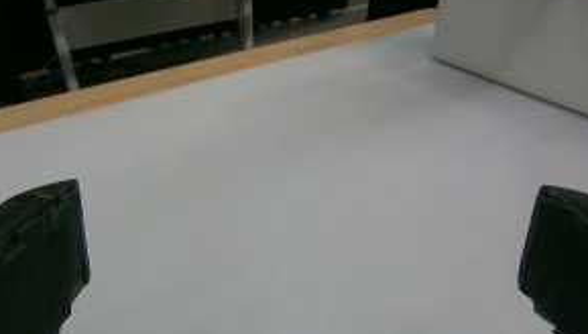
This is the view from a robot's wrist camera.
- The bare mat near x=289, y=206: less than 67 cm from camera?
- yes
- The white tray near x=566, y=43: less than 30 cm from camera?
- no
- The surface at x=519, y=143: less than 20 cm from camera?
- no
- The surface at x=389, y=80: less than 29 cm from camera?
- no
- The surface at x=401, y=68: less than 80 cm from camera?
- yes
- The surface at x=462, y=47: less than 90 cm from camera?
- yes
